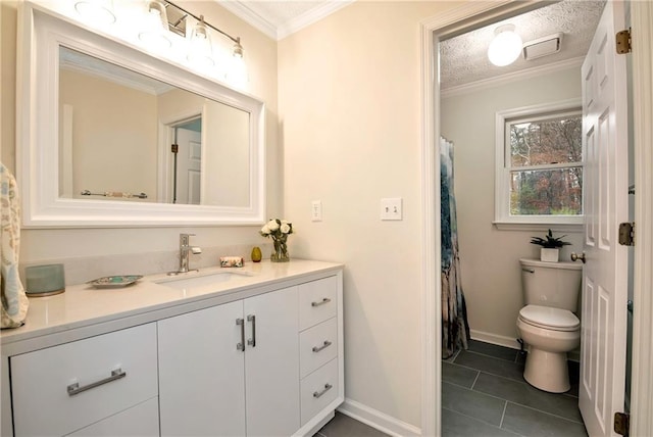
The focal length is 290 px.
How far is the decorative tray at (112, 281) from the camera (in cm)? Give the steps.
Edge pixels: (88, 283), (140, 280)
Physical span ≈ 20.9 cm
Apparent span = √((140 − 88)² + (283 − 280)²) = 52 px
Distance from the camera = focal length × physical span / apparent span = 290 × 20.9 / 52 = 116.6 cm
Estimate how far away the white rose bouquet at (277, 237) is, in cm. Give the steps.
Edge pixels: (276, 218), (276, 262)
Physical span ≈ 26.7 cm
Apparent span = 262 − 218 = 44 px
Distance from the camera = focal length × physical span / apparent span = 290 × 26.7 / 44 = 176.0 cm
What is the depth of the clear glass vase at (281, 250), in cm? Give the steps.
Edge pixels: (281, 234), (281, 262)
Physical span ≈ 17.2 cm
Apparent span = 262 − 234 = 28 px
Distance from the camera = focal length × physical span / apparent span = 290 × 17.2 / 28 = 178.1 cm
